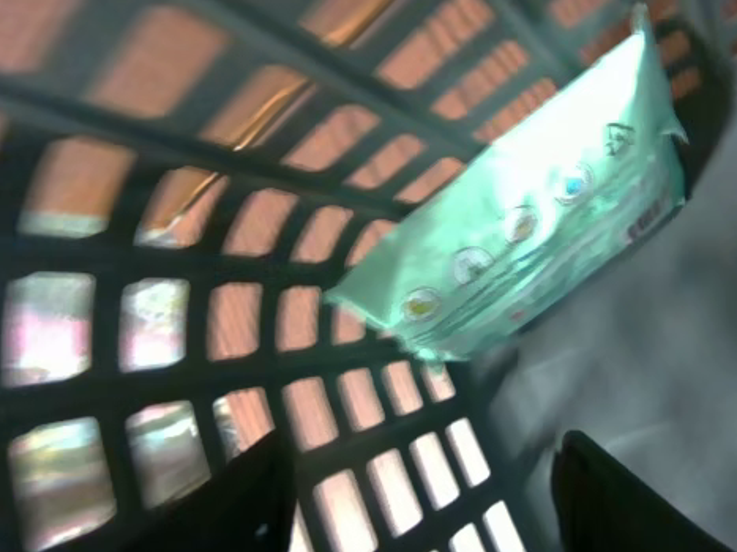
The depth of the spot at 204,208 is 135 mm.
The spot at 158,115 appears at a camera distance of 109 mm.
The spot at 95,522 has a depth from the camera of 116 mm.
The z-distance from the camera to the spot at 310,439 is 159 mm.
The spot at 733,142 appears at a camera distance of 167 mm.
